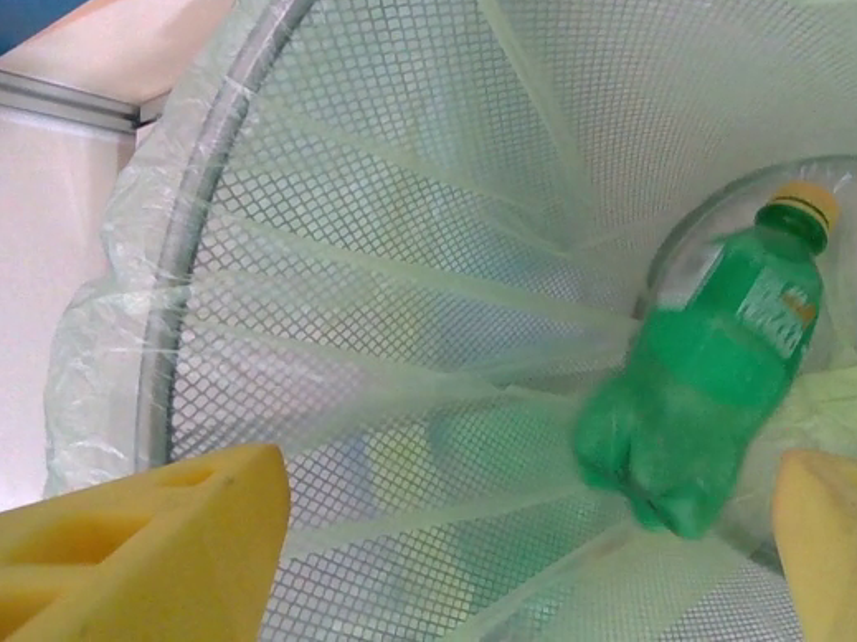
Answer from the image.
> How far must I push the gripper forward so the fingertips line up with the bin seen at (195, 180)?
Roughly 3.2in ahead of the tips.
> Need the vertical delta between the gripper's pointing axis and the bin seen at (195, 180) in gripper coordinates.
I'd say 0.6in up.
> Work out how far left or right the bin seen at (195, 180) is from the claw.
It comes to 3.3in to the left.
